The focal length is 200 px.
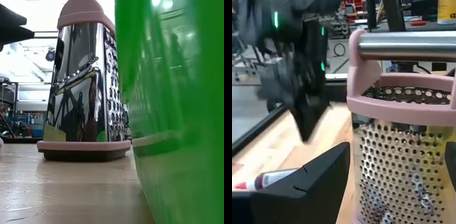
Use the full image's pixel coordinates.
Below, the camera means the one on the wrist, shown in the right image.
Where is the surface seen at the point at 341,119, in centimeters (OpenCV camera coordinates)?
(-0.5, 2.2, 57.1)

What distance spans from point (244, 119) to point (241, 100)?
0.710 meters

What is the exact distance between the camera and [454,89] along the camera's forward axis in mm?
142

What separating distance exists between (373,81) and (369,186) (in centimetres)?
11.6

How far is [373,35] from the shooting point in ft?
0.613

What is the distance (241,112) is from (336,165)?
3.111m

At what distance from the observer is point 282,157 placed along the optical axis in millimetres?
470

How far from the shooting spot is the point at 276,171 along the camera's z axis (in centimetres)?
38.5

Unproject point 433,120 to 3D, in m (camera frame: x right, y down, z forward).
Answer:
(0.070, 0.007, 0.149)

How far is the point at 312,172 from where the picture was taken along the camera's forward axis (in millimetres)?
73

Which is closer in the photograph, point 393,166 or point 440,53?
point 440,53

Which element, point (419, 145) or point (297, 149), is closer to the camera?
point (419, 145)

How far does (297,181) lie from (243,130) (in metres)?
2.634

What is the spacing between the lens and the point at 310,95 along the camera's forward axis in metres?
0.331

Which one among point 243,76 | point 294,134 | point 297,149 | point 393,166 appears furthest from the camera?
point 243,76

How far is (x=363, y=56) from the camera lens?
193 millimetres

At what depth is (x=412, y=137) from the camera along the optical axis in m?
0.169
